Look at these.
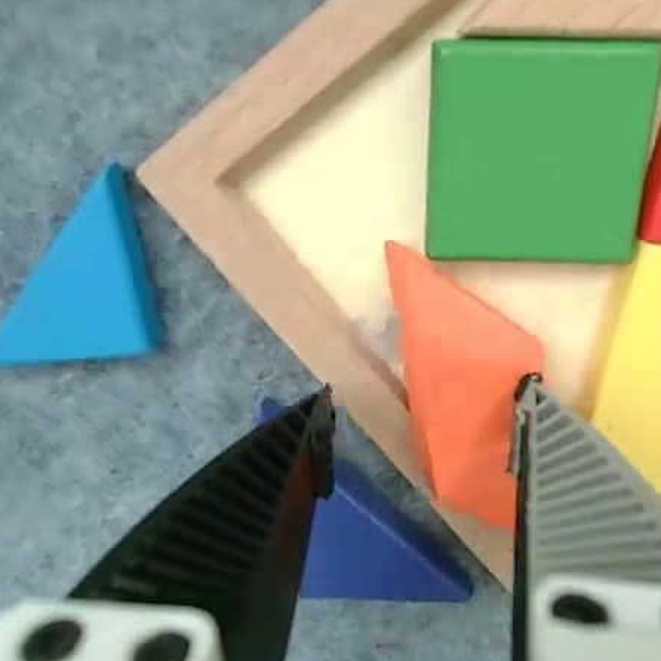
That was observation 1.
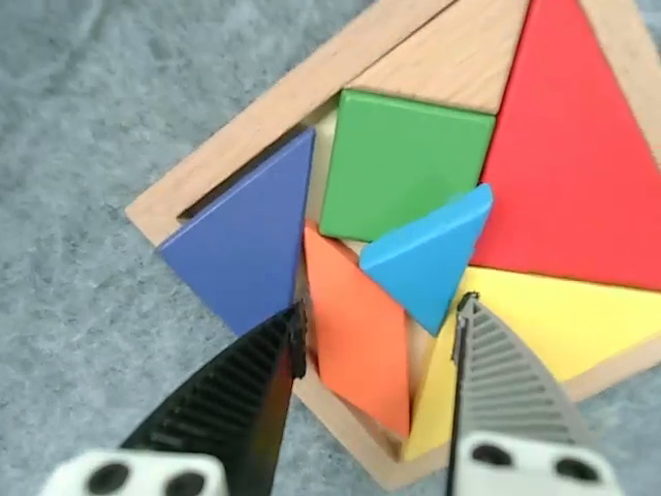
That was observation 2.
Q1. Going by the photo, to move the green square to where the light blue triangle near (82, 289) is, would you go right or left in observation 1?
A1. left

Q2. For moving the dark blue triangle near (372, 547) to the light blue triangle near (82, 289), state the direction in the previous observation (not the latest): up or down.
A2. up

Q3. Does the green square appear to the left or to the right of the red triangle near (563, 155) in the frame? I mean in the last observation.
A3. left

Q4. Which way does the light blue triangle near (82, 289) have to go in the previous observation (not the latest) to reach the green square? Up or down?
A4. up

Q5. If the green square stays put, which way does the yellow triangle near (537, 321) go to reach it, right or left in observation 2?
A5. left

